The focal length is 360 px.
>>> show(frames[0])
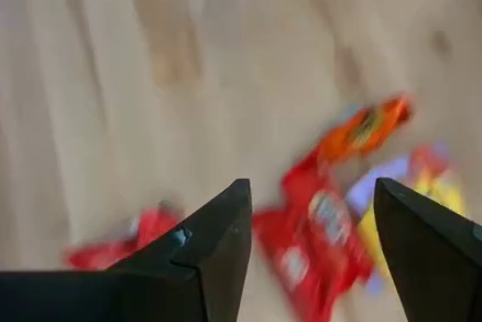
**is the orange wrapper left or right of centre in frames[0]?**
right

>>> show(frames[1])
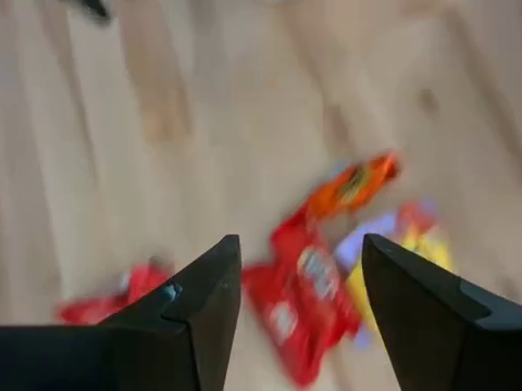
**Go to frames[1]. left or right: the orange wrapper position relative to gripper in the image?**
right

